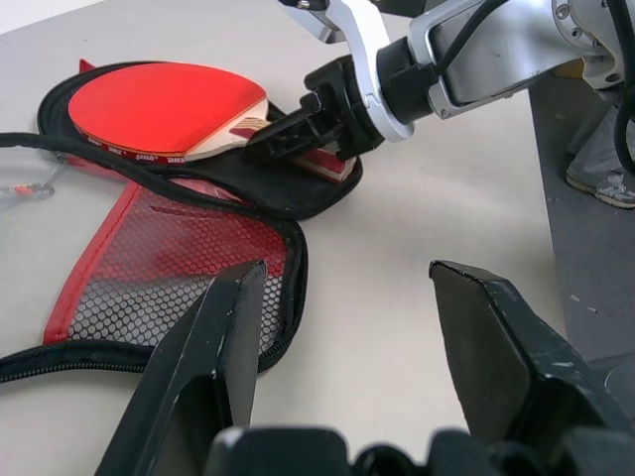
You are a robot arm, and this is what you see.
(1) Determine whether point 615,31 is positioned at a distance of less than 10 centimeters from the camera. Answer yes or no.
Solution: no
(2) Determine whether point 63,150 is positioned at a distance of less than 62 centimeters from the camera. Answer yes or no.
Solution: yes
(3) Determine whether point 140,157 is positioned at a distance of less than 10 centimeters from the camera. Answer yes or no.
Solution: no
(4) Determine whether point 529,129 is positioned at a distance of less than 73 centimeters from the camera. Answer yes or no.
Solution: yes
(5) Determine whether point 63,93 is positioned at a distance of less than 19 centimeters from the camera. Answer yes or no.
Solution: no
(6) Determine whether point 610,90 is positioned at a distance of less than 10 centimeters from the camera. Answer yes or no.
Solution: no
